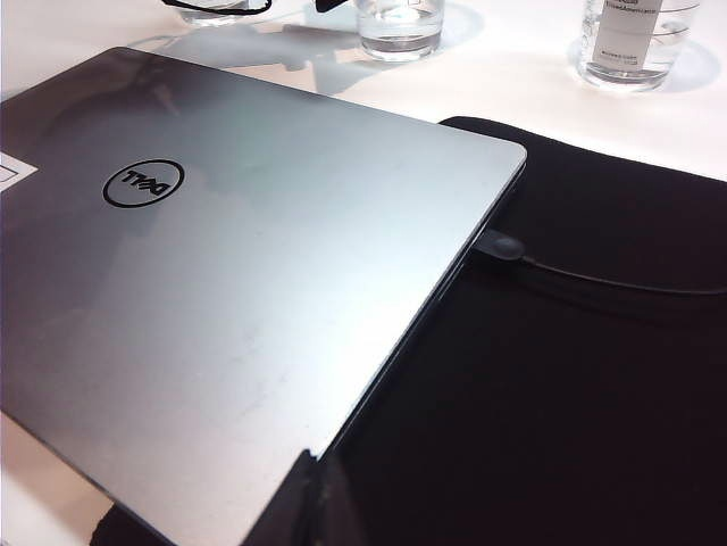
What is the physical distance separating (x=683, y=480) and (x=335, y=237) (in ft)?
0.504

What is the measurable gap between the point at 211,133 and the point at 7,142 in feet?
0.393

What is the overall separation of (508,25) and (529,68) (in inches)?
3.06

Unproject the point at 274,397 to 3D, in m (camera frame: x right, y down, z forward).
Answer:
(-0.032, 0.042, 0.172)

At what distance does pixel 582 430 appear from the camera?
0.585ft

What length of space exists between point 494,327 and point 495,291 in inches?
0.76

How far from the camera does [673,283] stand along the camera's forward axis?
22.1 centimetres

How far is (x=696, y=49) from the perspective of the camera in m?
0.385

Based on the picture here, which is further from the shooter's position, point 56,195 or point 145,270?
point 56,195

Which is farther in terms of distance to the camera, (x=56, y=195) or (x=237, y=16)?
(x=237, y=16)

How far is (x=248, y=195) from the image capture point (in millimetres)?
249

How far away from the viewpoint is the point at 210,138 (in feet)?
0.942

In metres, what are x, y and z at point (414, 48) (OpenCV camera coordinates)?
(0.033, -0.168, 0.392)

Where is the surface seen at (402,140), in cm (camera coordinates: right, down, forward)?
(1.7, -7.0, 27.6)

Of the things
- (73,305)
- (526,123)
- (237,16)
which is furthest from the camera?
(237,16)

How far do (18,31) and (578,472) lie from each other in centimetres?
58.7

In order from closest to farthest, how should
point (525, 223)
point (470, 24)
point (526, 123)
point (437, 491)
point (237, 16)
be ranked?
point (437, 491) < point (525, 223) < point (526, 123) < point (470, 24) < point (237, 16)

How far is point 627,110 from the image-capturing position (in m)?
0.330

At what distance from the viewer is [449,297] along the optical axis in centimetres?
22.2

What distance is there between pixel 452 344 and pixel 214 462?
0.098 meters

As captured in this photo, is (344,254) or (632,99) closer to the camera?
(344,254)

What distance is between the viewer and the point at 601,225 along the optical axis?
9.78 inches

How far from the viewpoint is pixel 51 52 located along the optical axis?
17.36 inches
